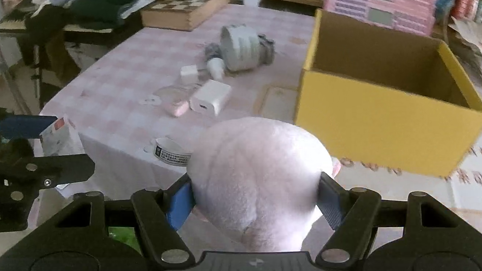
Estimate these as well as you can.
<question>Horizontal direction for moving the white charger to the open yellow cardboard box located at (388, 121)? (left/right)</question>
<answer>right</answer>
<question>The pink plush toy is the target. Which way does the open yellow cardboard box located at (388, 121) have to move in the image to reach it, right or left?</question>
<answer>left</answer>
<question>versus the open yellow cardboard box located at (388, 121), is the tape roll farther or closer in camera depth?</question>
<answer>farther</answer>
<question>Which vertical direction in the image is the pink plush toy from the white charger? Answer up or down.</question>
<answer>down</answer>
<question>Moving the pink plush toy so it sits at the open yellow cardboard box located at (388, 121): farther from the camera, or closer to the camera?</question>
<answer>farther</answer>
